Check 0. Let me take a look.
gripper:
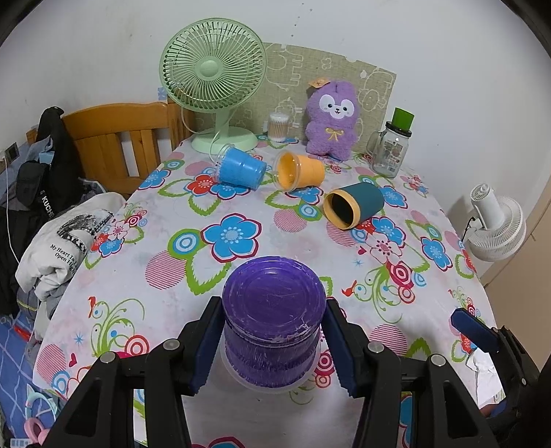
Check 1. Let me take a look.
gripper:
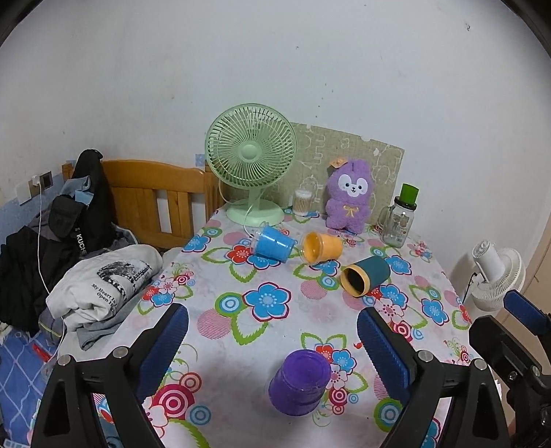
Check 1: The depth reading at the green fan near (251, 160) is 50.1 cm.
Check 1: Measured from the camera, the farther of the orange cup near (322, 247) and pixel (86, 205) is pixel (86, 205).
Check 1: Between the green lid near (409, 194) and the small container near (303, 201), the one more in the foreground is the green lid.
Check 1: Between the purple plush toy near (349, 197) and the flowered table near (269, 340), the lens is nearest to the flowered table.
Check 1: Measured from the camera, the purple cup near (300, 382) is 18.1 cm away.
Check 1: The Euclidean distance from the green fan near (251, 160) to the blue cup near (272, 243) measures 19.5 cm.
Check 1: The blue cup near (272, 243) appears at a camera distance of 46.8 cm.
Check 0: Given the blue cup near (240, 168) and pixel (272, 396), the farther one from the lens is the blue cup near (240, 168).
